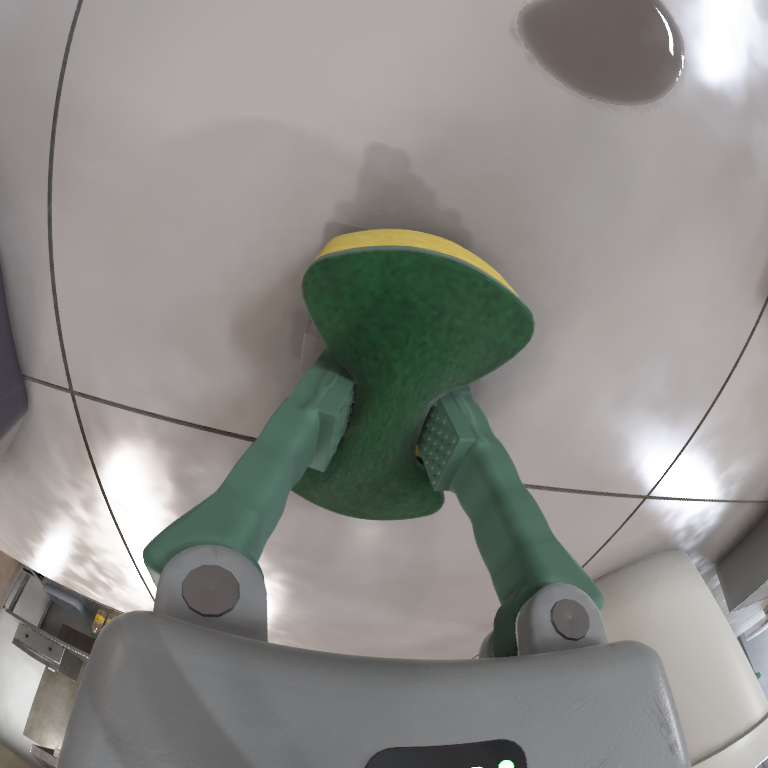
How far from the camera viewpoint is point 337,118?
0.10 m

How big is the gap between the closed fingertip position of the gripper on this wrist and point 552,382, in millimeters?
68

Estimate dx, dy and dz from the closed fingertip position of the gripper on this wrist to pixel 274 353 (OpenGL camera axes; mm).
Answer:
(-43, 11, -3)

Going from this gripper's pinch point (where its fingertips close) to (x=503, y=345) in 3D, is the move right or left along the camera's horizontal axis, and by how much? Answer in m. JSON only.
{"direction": "right", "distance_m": 0.031}

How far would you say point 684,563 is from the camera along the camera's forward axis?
0.727 feet

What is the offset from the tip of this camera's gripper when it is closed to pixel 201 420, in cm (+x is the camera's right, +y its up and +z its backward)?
(-8.3, -1.7, -2.0)

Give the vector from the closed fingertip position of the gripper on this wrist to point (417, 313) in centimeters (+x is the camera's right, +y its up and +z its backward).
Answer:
(0.7, 1.7, 4.2)

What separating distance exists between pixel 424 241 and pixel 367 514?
0.323 ft

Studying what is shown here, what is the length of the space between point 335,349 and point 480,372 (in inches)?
1.62

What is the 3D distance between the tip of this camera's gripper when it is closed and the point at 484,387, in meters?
0.04

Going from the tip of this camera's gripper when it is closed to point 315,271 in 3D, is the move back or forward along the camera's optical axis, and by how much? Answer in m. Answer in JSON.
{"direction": "back", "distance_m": 0.046}

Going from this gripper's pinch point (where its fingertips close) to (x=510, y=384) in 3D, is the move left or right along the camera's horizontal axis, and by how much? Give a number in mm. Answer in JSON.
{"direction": "right", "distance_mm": 49}

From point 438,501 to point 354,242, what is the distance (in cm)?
9.4

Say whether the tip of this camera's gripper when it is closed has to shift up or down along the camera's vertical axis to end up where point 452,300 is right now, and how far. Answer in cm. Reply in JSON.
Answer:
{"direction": "up", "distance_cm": 2.0}

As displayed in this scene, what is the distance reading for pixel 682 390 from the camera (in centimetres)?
14.8

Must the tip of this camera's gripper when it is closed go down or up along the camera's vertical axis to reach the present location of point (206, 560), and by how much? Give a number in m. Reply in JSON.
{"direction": "down", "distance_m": 0.029}

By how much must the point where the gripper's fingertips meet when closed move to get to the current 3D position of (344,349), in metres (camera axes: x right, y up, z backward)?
(-0.012, 0.009, 0.033)

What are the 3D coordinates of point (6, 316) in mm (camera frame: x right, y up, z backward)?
(-188, 34, -121)

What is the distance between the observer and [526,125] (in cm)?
9.5

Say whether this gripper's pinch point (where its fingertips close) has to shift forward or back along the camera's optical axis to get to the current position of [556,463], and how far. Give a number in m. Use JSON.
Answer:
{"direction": "forward", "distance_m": 0.034}
